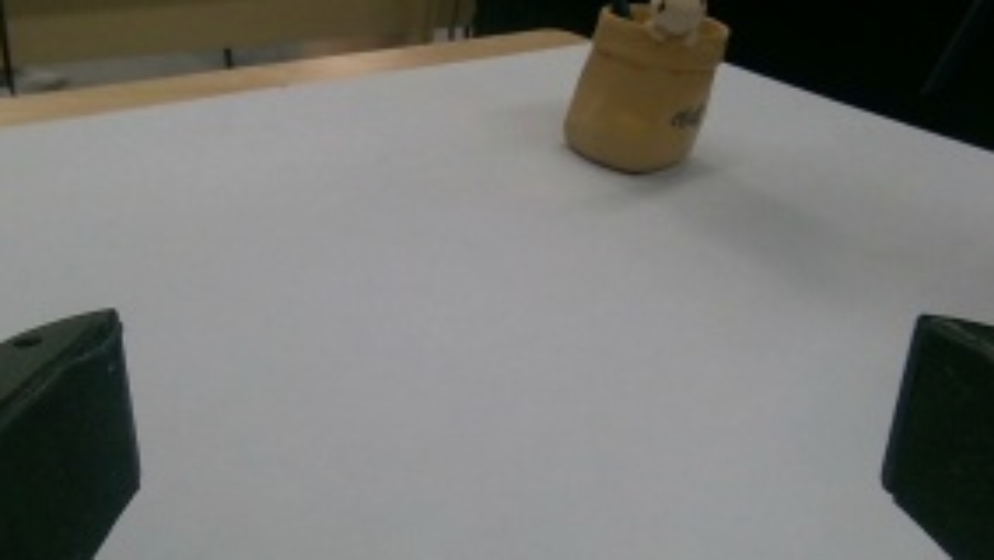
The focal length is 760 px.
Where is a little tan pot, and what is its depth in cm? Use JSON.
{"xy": [645, 89], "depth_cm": 40.8}
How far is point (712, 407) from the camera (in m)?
0.268
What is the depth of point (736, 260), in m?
0.362
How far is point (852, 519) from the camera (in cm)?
23.0
